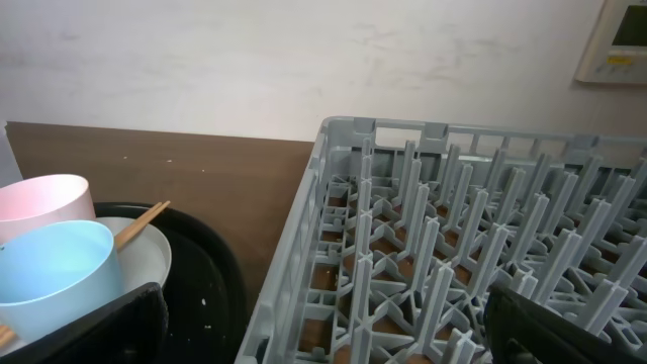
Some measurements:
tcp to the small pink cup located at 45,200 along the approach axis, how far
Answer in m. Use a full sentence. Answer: Projected onto the approach axis, the distance from the fingertips to the small pink cup located at 45,200 comes to 0.191 m.
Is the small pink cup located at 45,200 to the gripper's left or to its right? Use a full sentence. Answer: In this image, the small pink cup located at 45,200 sits on the gripper's left.
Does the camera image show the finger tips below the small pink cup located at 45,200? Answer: Yes.
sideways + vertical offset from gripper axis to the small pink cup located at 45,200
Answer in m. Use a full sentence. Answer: Aligning the claw with the small pink cup located at 45,200 in the gripper's own frame takes 0.254 m left and 0.069 m down.
